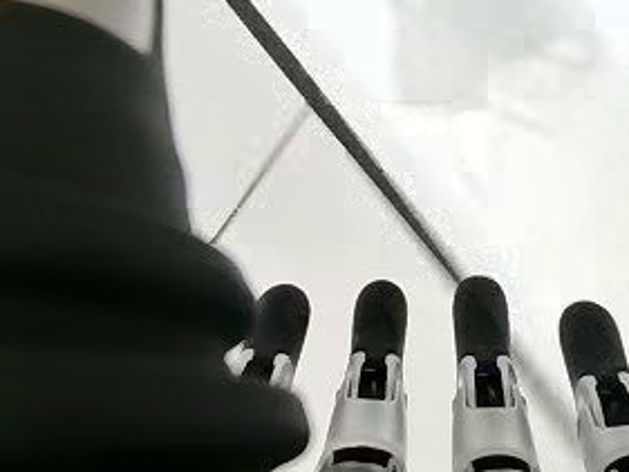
Input: Can you tell if the spot at pixel (245, 39) is more than 70cm away from the camera? Return a boolean.
Output: False
Input: Can you tell if the spot at pixel (457, 213) is more than 30cm away from the camera? Return a boolean.
Output: True
Input: Can you tell if the spot at pixel (379, 249) is more than 100cm away from the camera? Return a boolean.
Output: False
Input: Can you tell if the spot at pixel (408, 137) is more than 38cm away from the camera? Return a boolean.
Output: True
Input: Can you tell if the spot at pixel (484, 27) is more than 97cm away from the camera? Return a boolean.
Output: False
Input: Can you tell if the spot at pixel (607, 218) is more than 40cm away from the camera? Return a boolean.
Output: True
Input: Now find how far the spot at pixel (554, 370) is from the spot at pixel (607, 218). Tell me briefly.
Output: 16.6cm or so.
Input: Could you estimate how far the spot at pixel (554, 370) is from the camera? Tell me briefly.
Output: Looks like 68.2cm.
